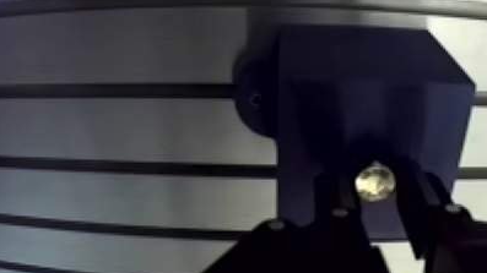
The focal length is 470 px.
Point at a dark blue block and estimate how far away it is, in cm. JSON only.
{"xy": [374, 91], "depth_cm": 17.0}
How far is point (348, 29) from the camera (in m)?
0.220
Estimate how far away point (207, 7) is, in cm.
22.2
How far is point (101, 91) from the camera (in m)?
0.247
